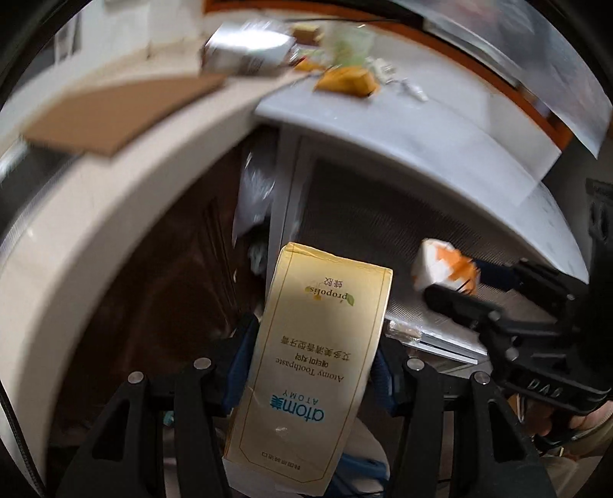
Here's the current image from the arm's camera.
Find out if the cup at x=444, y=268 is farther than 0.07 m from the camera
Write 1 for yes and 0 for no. 1
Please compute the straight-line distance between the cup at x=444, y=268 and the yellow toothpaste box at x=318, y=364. They're about 0.101 m apart.
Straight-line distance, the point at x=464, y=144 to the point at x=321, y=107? Around 0.209 m, point to point.
